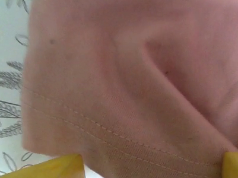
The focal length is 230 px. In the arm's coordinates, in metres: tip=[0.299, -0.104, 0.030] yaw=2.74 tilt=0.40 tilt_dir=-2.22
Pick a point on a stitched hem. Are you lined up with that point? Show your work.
Stitched hem: at (135, 143)
Where the gripper would land: (152, 162)
Error right in the image ≈ -0.007 m
Error up in the image ≈ 0.008 m
Image right, in the arm's axes = (cos(yaw), sin(yaw)) = (cos(2.74), sin(2.74)) = (-0.920, 0.391)
Image up, in the arm's axes = (-sin(yaw), cos(yaw)) = (-0.391, -0.920)
Move = error right * image right + error up * image up = -0.007 * (-0.920, 0.391) + 0.008 * (-0.391, -0.920) = (0.003, -0.010) m
Goal = tip + move = (0.299, -0.104) + (0.003, -0.010) = (0.302, -0.114) m
Distance to move = sqrt(0.003^2 + (-0.010)^2) = 0.010 m
Lined up (within 0.02 m)? 0.010 < 0.02, so yes
